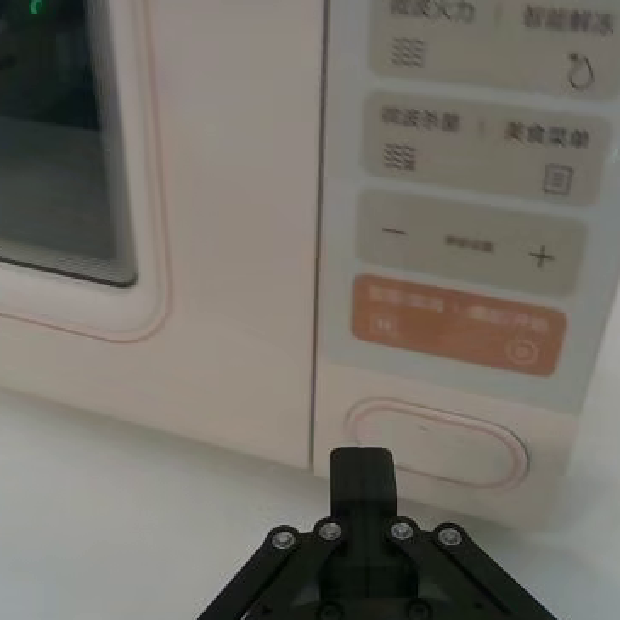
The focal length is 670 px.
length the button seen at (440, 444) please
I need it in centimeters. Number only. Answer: 5.6
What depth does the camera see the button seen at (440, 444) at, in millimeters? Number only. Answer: 210
